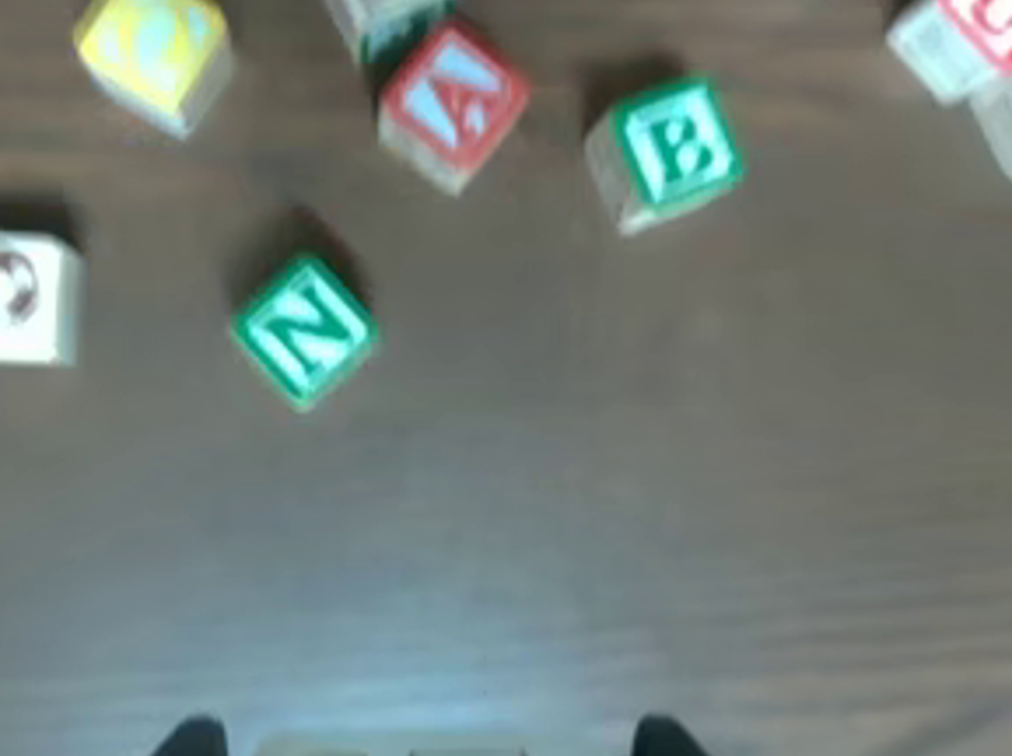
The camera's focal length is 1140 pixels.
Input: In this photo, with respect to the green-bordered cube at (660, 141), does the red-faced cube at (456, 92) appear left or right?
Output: left
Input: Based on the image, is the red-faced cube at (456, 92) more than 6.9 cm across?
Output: no
